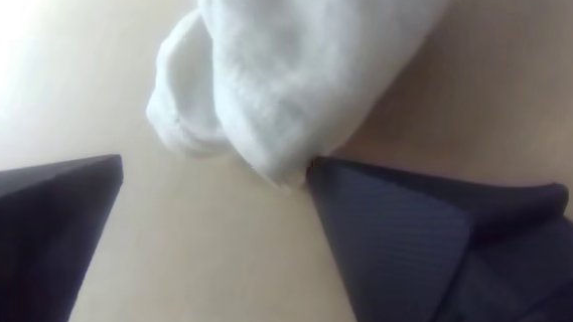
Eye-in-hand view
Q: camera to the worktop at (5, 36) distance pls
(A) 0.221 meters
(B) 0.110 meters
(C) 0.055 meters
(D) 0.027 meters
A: A
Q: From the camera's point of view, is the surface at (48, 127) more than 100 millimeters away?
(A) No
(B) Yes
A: B
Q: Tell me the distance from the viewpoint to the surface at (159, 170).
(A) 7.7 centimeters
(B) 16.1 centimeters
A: B
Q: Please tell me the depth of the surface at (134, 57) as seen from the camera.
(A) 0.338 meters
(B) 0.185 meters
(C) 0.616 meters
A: B
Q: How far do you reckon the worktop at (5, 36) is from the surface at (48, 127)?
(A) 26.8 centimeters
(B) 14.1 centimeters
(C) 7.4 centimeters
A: B
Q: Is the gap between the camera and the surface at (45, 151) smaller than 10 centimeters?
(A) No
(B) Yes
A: A
